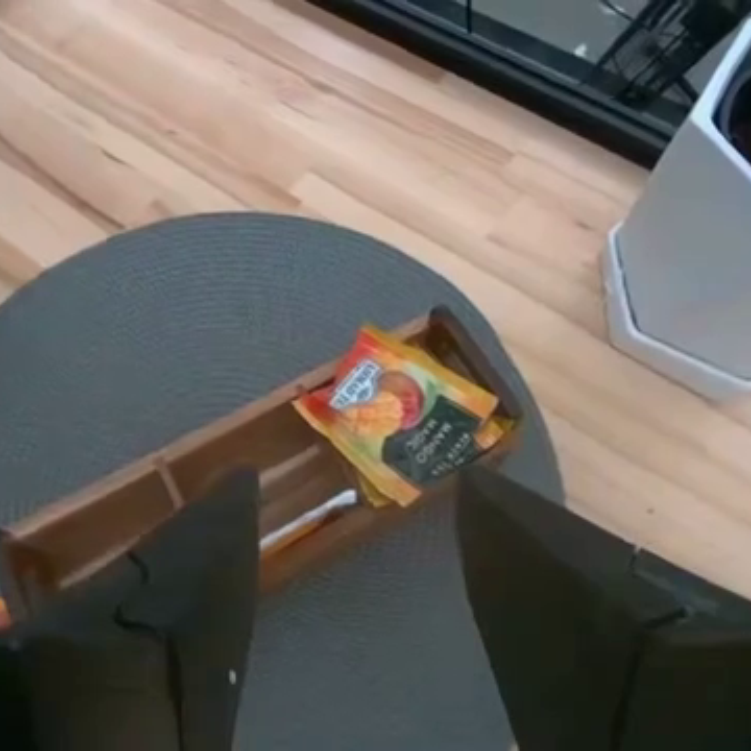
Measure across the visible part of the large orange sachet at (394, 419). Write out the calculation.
True size ≈ 6.4 cm
Endpoints: (352, 462), (446, 367)
Size in pixels = sqrt((446 - 352)^2 + (462 - 367)^2) = 134 px
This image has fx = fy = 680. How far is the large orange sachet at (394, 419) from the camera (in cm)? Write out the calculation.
Distance from the camera = focal length * true size / size in pixels = 680 * 6.4 / 134 = 32.5 cm
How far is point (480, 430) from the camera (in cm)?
30.4
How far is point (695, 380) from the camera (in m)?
0.37
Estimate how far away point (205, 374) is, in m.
0.40
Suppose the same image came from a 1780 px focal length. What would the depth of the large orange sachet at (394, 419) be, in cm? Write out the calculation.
Distance from the camera = focal length * true size / size in pixels = 1780 * 6.4 / 134 = 85.0 cm
